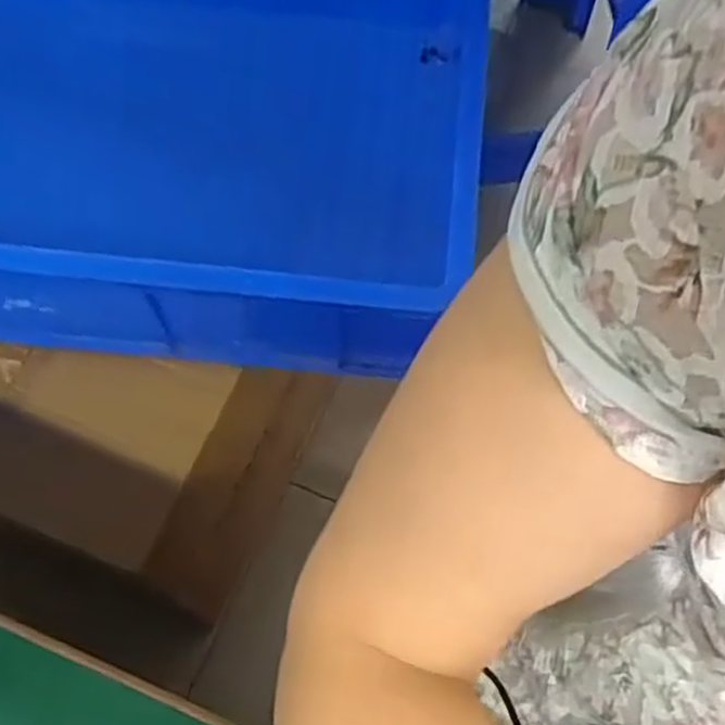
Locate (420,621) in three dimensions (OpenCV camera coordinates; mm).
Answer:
(18, 82, 241)

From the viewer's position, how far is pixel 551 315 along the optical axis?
189mm

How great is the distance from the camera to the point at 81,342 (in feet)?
2.29

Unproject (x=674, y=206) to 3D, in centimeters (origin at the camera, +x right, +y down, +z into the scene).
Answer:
(5.8, -2.7, 16.4)

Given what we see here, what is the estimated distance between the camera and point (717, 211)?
0.16 m

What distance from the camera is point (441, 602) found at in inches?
9.34

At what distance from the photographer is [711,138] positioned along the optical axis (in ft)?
0.52

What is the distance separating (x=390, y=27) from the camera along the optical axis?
0.84 meters

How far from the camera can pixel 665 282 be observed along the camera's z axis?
0.17 m

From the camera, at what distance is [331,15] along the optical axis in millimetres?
839

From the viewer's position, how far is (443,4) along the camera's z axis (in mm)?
810
